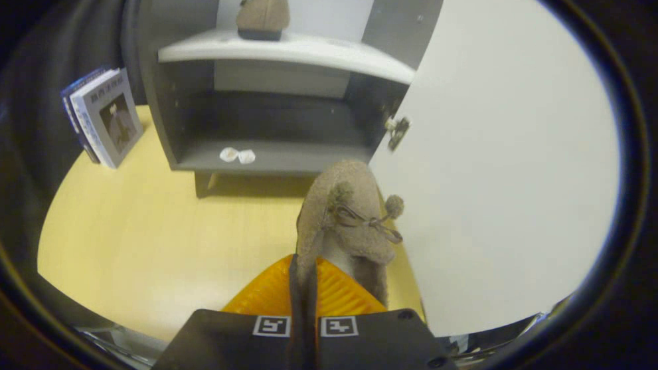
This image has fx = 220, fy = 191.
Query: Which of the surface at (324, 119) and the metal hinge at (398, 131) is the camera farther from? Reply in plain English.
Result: The surface at (324, 119), it's more distant.
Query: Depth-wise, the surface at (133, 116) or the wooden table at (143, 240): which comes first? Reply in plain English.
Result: The wooden table at (143, 240) is closest.
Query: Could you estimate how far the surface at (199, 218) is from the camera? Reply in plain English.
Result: 33.7 cm.
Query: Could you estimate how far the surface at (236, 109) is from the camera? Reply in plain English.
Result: About 39.7 cm from the camera.
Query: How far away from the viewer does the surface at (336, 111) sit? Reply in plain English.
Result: About 48.8 cm from the camera.
